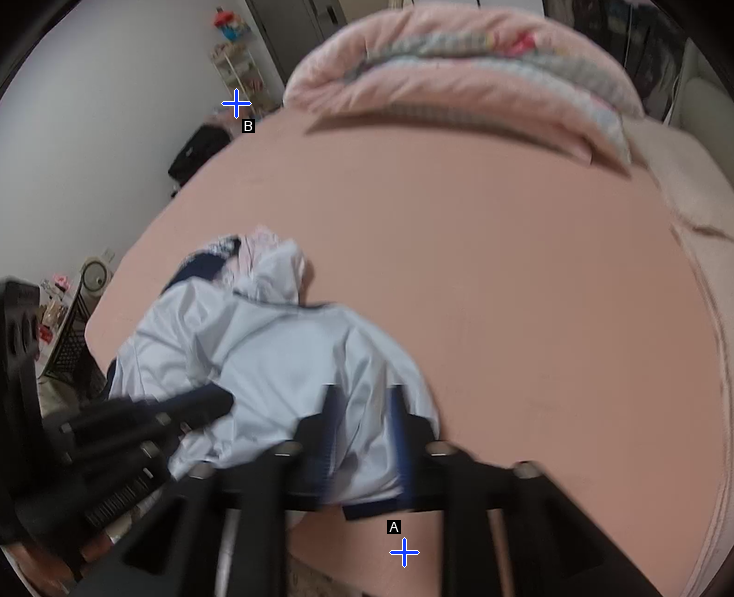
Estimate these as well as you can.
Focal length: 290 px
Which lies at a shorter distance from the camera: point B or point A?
Point A, I think.
